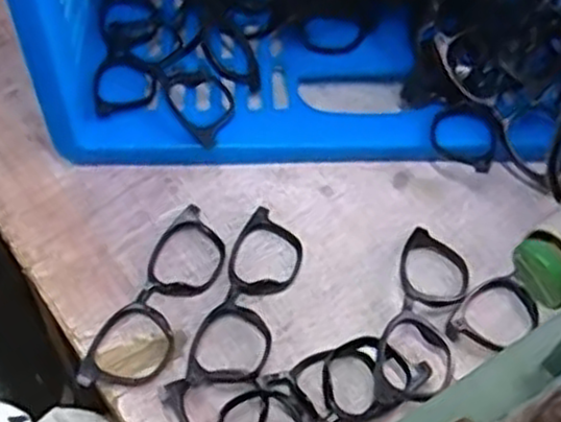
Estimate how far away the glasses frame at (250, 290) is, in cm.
51.0
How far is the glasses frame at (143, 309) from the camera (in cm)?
50.7
